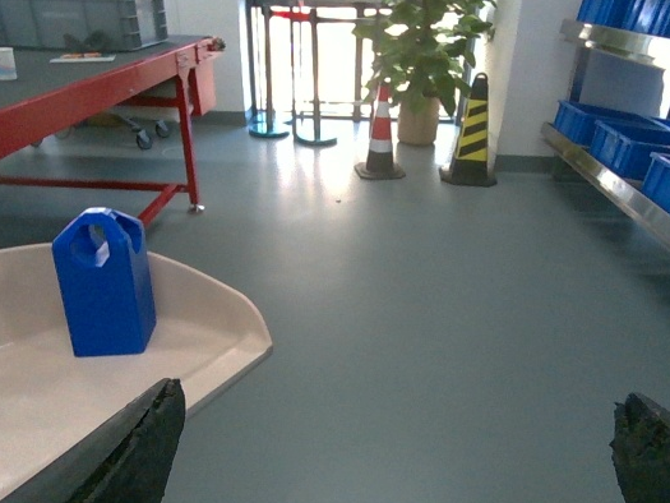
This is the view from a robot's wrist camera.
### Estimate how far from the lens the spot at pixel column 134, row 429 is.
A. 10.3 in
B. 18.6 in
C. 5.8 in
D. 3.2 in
D. 3.2 in

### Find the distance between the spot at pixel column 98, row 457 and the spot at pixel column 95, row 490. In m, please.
0.006 m

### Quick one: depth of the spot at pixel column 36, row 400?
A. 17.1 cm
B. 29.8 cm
B. 29.8 cm

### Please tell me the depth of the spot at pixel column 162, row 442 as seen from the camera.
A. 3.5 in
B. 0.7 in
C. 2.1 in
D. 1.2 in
A. 3.5 in

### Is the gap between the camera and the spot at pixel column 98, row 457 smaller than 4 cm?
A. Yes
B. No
B. No

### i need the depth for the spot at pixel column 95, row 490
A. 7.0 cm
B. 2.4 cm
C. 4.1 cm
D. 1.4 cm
A. 7.0 cm

